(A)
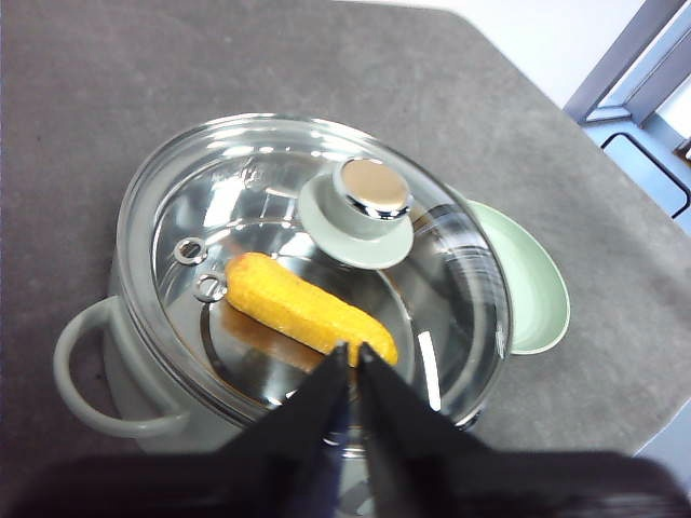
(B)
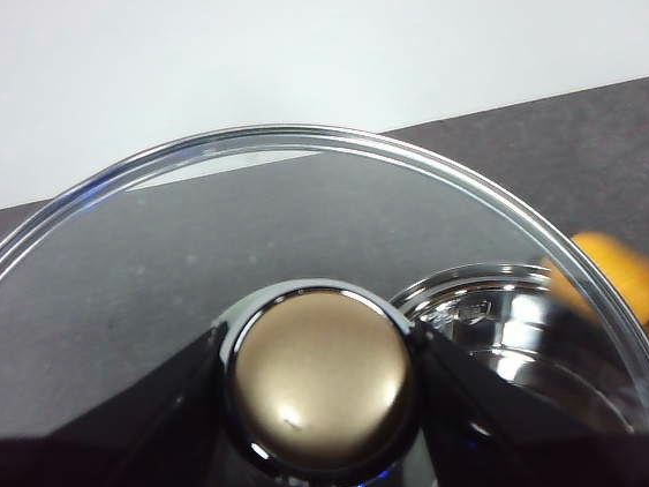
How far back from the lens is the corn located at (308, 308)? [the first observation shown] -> Along the camera's viewing axis, the corn located at (308, 308) is 327 millimeters out.
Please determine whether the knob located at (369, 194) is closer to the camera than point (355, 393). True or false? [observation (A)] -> False
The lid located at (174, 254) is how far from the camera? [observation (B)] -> The lid located at (174, 254) lies at roughly 691 millimeters from the camera.
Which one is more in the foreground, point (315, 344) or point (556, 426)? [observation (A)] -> Between point (556, 426) and point (315, 344), the nearer to the camera turns out to be point (315, 344).
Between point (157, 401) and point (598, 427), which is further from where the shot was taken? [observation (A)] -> Comparing point (157, 401) and point (598, 427), the more distant object is point (598, 427).
